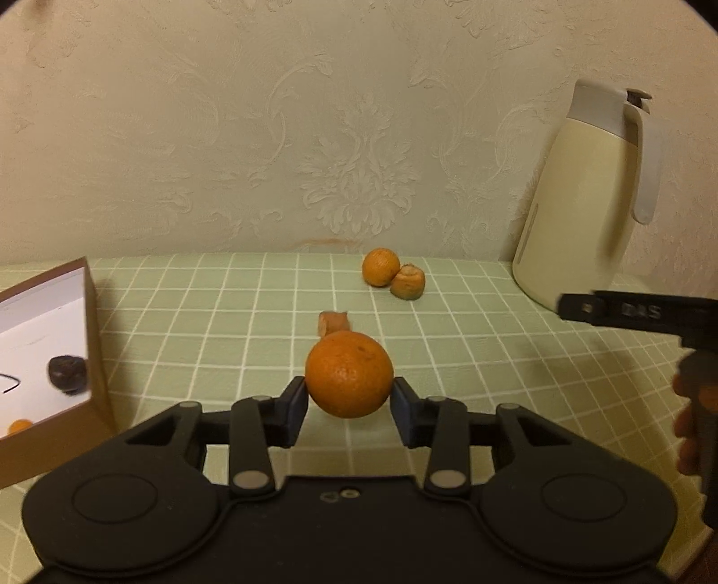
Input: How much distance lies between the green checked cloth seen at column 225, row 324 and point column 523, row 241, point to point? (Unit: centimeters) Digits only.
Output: 34
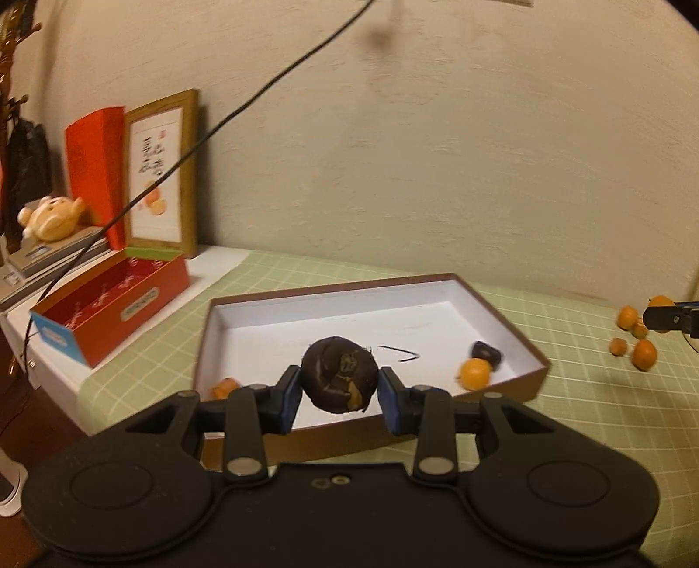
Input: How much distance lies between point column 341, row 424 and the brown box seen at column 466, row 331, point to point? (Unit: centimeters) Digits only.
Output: 24
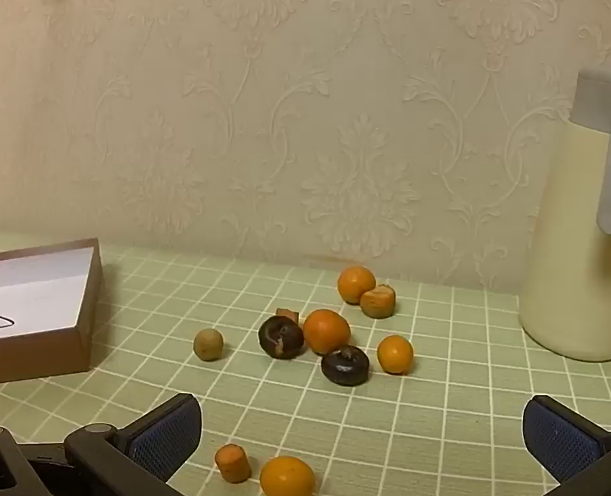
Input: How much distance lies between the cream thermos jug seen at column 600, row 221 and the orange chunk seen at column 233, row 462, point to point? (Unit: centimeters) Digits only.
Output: 31
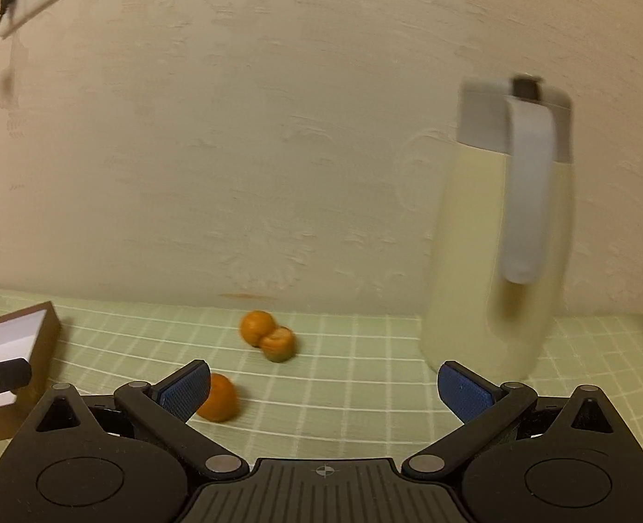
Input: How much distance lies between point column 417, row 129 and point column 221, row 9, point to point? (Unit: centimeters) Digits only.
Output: 25
